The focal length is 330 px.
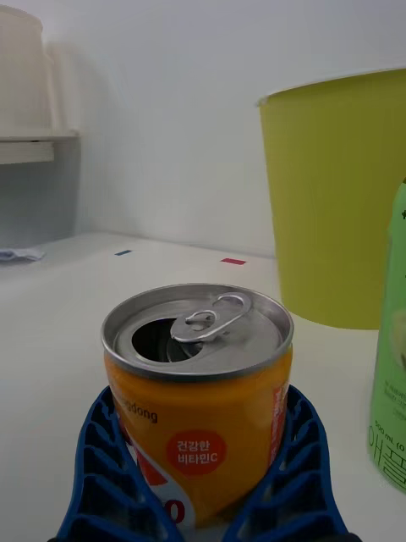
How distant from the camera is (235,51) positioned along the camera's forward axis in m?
0.496

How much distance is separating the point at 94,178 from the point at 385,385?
839 mm

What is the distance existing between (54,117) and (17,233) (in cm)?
57.9

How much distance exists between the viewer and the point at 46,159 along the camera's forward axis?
2.971 feet

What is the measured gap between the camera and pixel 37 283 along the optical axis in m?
0.557

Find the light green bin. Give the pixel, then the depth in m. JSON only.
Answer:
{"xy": [339, 196], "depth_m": 0.292}

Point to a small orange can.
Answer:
[199,398]

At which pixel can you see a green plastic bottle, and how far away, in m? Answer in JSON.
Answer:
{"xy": [392, 373], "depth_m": 0.164}

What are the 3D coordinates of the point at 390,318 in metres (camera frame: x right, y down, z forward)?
(0.091, 0.023, 0.160)

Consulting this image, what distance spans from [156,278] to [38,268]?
266mm

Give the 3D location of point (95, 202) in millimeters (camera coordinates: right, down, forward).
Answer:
(-287, -186, 890)

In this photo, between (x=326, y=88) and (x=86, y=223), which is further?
(x=86, y=223)

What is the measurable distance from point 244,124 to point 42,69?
58.7 centimetres

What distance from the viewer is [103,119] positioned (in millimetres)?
759

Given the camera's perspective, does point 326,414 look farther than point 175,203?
No

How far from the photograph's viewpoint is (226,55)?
1.667 ft

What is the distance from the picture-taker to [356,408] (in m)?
0.238

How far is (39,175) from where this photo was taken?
1.041 meters

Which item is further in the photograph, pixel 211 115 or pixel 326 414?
pixel 211 115

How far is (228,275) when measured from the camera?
0.516 meters
